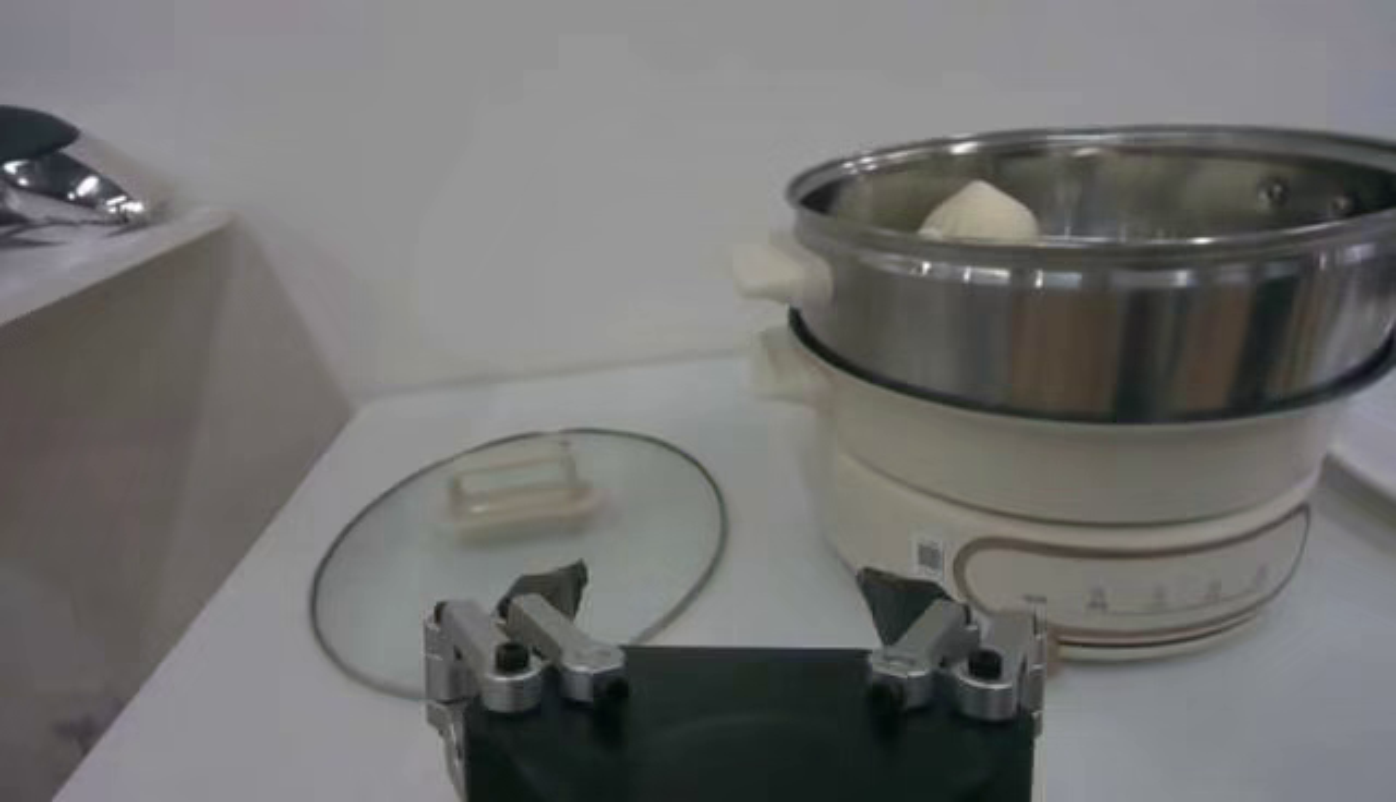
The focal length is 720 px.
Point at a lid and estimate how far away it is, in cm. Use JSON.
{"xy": [550, 500], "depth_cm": 48.6}
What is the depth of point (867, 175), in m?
0.466
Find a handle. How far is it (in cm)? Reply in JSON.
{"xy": [781, 273], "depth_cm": 35.0}
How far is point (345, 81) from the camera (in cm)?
60.6
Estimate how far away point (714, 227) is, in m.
0.685
